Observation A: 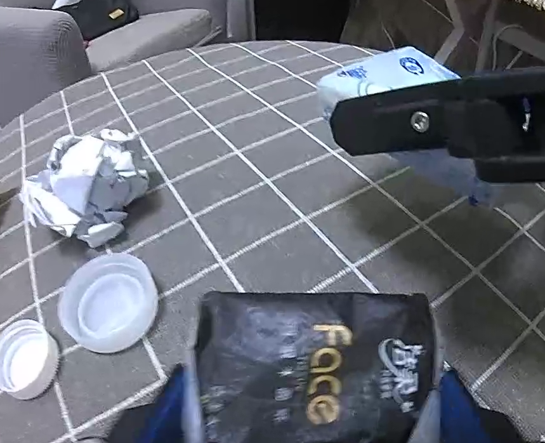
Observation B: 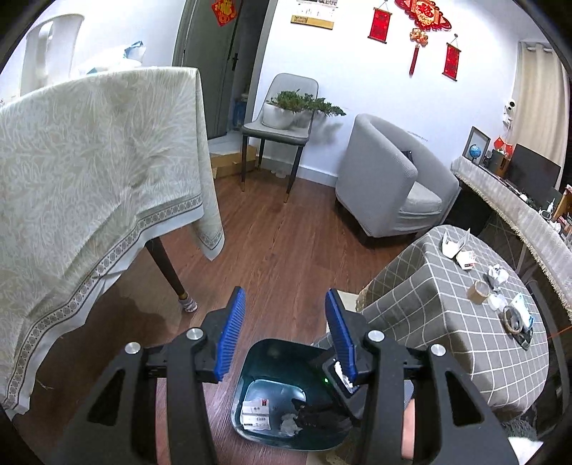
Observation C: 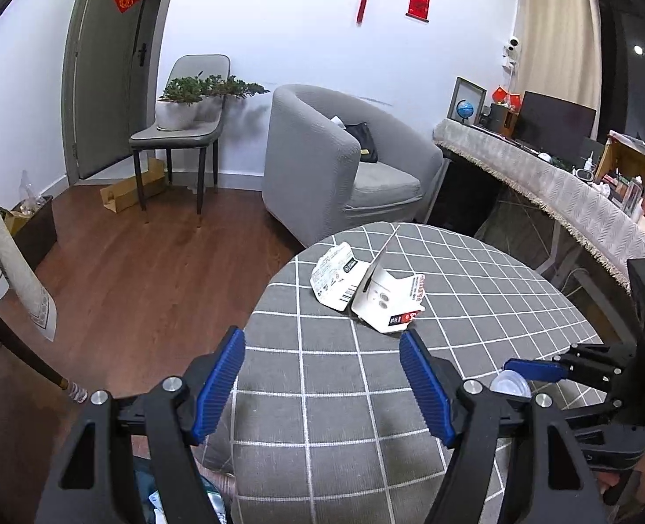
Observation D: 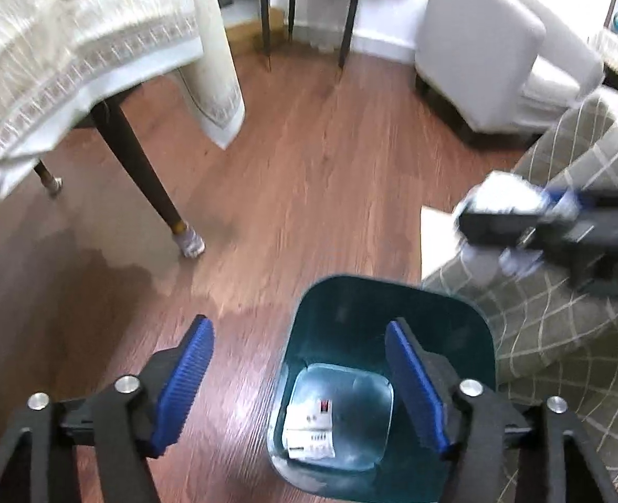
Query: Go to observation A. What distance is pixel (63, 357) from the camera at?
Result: approx. 130 millimeters
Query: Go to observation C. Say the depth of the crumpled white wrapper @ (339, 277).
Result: approx. 243 millimeters
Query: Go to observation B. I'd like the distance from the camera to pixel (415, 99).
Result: approx. 1207 millimeters
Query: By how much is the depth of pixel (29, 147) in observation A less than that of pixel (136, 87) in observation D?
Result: 845 millimeters
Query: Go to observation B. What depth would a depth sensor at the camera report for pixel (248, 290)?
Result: approx. 844 millimeters
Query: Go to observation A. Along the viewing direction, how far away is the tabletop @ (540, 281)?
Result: approx. 136 millimeters
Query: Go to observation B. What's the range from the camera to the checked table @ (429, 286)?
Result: approx. 280 millimeters
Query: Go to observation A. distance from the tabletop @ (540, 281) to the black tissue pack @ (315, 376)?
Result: approx. 111 millimeters
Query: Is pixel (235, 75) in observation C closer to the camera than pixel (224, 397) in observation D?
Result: no
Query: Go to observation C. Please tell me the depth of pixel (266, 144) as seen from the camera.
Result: approx. 1456 millimeters
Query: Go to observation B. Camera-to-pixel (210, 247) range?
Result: approx. 520 millimeters
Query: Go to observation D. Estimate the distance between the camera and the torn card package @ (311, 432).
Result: approx. 480 millimeters
